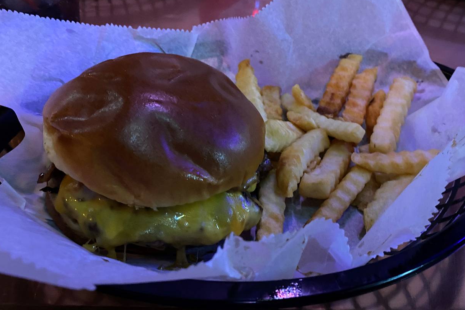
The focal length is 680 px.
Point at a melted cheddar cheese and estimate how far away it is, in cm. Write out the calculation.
Position in the image: (155, 221)
Edges: (56, 210), (258, 221)
Apparent size = √((258 − 56)² + (221 − 210)²) = 202 px
Actual size ≈ 10.2 cm
Depth = focal length × actual size ÷ apparent size = 680 × 10.2 ÷ 202 = 34.3 cm
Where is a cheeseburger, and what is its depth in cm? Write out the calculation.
Position in the image: (152, 154)
Edges: (44, 149), (263, 157)
Apparent size = √((263 − 44)² + (157 − 149)²) = 219 px
Actual size ≈ 11.1 cm
Depth = focal length × actual size ÷ apparent size = 680 × 11.1 ÷ 219 = 34.5 cm
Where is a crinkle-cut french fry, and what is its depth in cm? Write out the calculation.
Position in the image: (394, 161)
Edges: (352, 161), (434, 157)
Apparent size = √((434 − 352)² + (161 − 157)²) = 82 px
Actual size ≈ 4.7 cm
Depth = focal length × actual size ÷ apparent size = 680 × 4.7 ÷ 82 = 39.0 cm
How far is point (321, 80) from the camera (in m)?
0.494
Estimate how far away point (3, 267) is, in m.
0.277
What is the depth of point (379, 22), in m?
0.482
